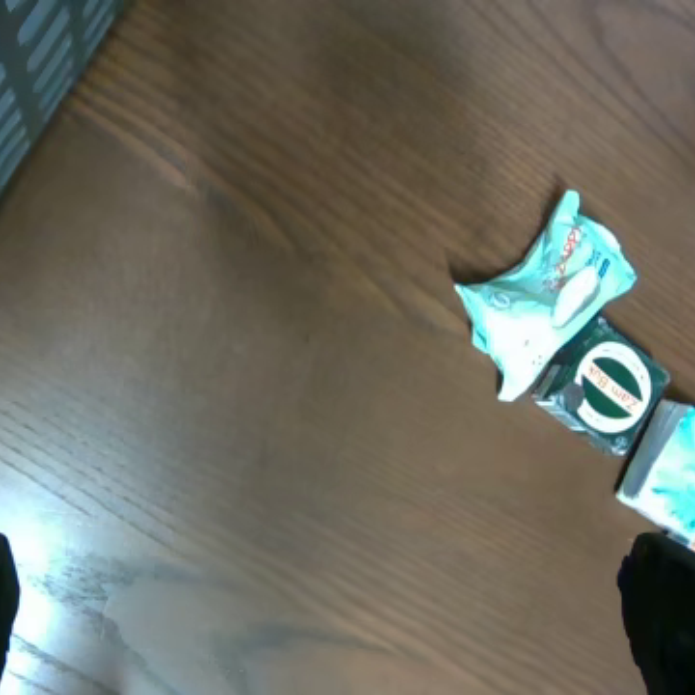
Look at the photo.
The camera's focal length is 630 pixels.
Tell me the along-axis distance from the gripper's tips to the teal packet at (x=537, y=302). [inches] A rough figure will do.
Answer:
The teal packet at (x=537, y=302): 11 inches.
Give me the range from the camera to the round label at (x=611, y=375). [inches] A rough figure will do.
Answer:
I'd estimate 15 inches.
How far to the side of the end effector does the round label at (x=611, y=375) lie (inches)? A rough figure will do.
Answer:
That's 7 inches right.
What's the horizontal offset of the teal packet at (x=537, y=302) from the tool tip in this view (inches)? A rough figure will do.
Answer:
Approximately 5 inches right.
